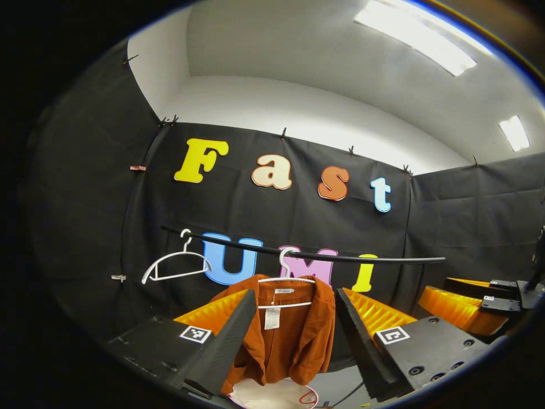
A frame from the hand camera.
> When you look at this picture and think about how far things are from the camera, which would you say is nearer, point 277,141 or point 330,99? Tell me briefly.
That's point 277,141.
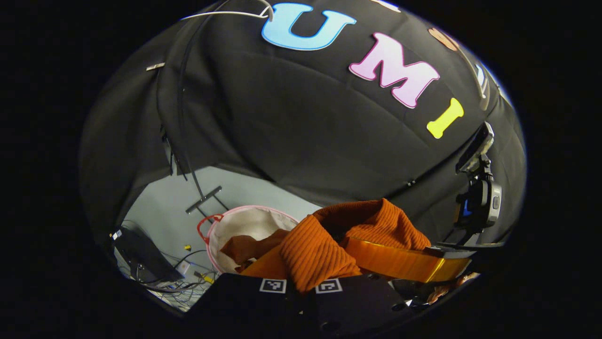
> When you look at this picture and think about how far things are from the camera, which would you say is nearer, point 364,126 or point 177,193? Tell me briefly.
That's point 364,126.
